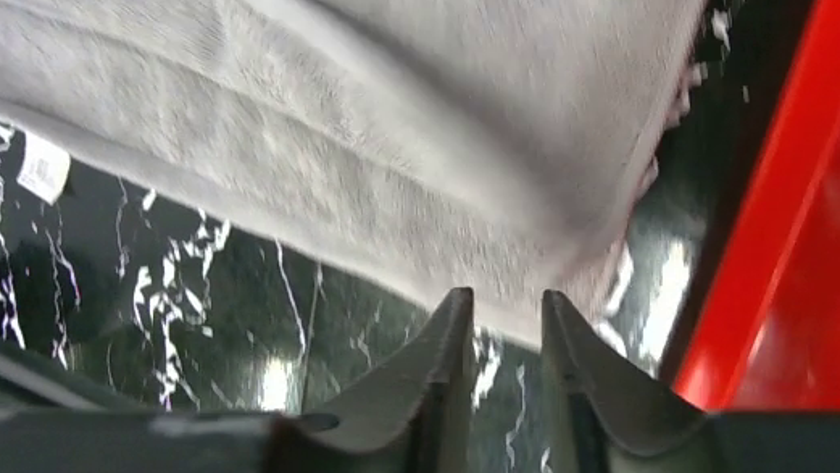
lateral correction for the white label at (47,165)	left
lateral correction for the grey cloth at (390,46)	left
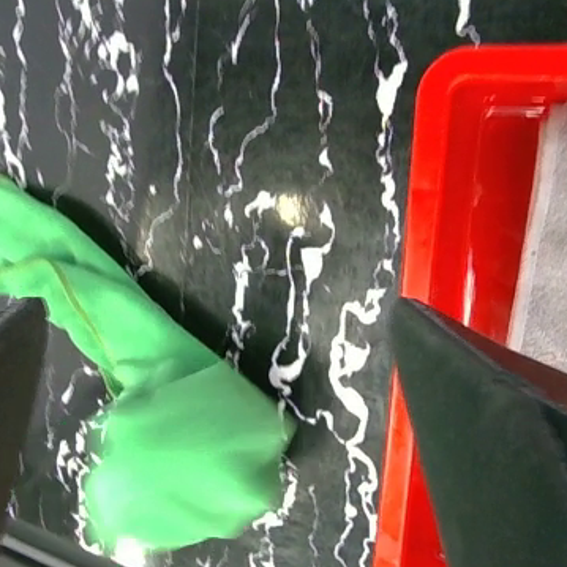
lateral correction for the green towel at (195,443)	left
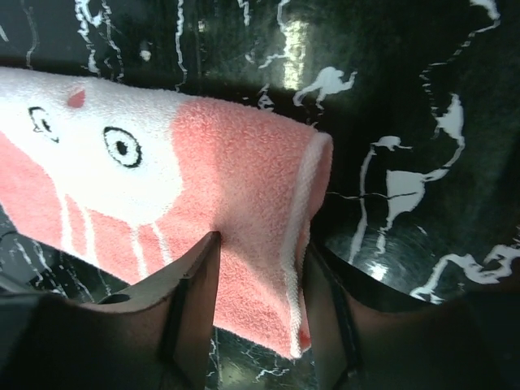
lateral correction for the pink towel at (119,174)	left
